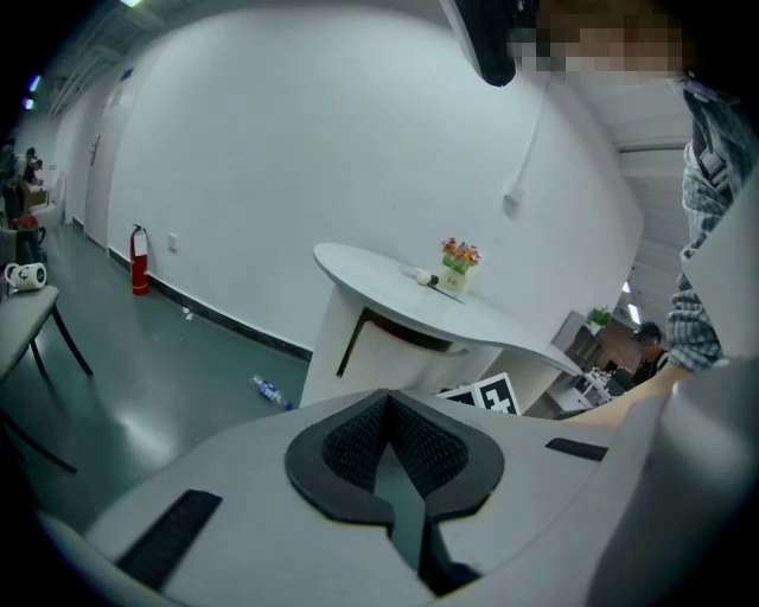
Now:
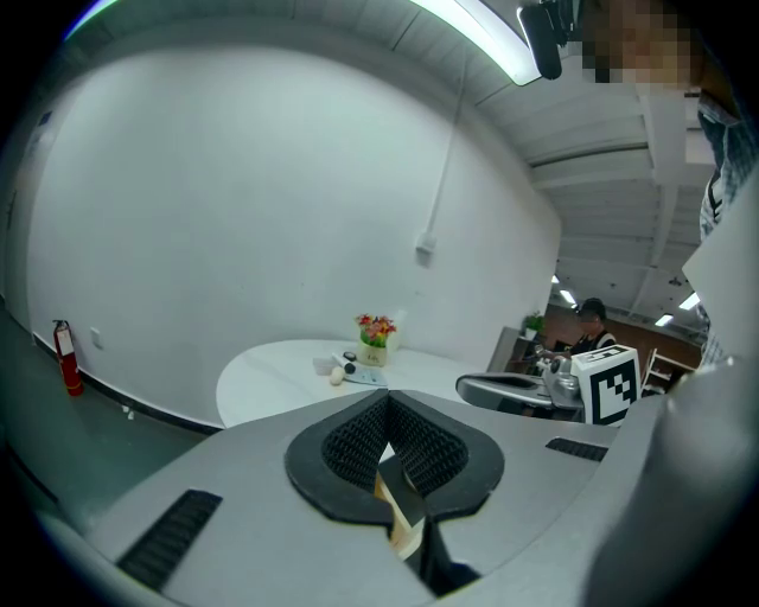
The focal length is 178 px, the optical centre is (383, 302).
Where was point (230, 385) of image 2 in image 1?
[327, 252]
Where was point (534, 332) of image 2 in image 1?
[598, 327]
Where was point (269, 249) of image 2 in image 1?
[367, 170]
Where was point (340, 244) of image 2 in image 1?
[434, 176]
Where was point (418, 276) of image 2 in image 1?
[502, 224]
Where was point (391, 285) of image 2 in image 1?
[476, 226]
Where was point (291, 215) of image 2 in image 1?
[391, 142]
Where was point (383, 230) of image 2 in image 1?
[475, 172]
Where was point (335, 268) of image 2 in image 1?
[425, 197]
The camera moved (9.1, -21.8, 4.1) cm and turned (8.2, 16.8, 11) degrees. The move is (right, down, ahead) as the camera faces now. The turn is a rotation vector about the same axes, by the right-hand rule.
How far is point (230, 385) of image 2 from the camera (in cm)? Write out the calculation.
Same point in image 1: (327, 252)
Lens distortion: too large to triangulate
Depth by eye: about 31.7 cm
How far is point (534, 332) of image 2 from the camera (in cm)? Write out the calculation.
Same point in image 1: (598, 327)
Lens distortion: too large to triangulate
Depth by eye: about 133.7 cm
